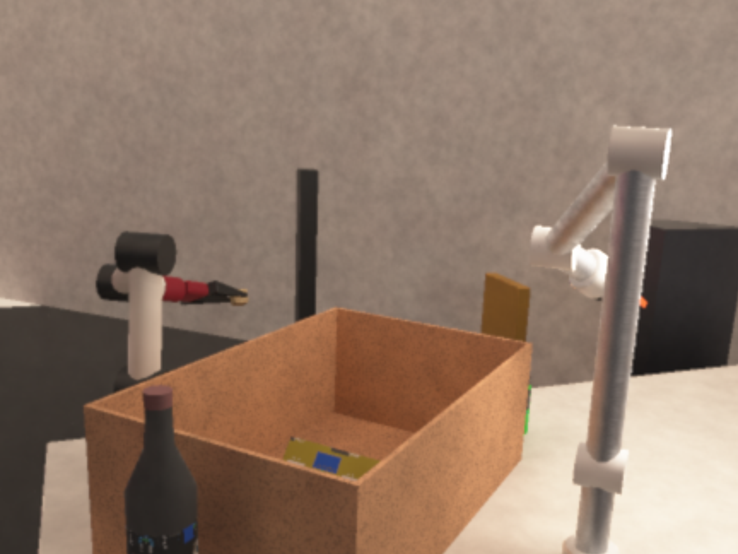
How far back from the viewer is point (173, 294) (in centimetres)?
142.8

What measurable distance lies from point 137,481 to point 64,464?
0.55 m

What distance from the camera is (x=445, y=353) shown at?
4.552 ft

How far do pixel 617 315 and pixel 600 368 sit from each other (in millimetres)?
75

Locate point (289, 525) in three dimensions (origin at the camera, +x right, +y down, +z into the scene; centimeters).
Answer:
(-8.8, 27.8, 85.2)

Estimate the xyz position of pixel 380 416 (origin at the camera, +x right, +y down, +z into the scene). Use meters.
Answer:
(0.022, 0.272, 1.482)

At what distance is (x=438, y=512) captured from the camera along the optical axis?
101.6cm

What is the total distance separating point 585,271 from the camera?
1135 millimetres

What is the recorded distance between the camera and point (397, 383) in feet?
4.76

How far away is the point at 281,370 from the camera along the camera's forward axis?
1.35 meters

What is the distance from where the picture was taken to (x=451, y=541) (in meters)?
1.08

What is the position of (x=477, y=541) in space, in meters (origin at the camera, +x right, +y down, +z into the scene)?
(0.158, 0.385, 1.092)

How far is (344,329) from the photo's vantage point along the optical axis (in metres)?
1.49

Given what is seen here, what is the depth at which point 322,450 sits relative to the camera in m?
1.16
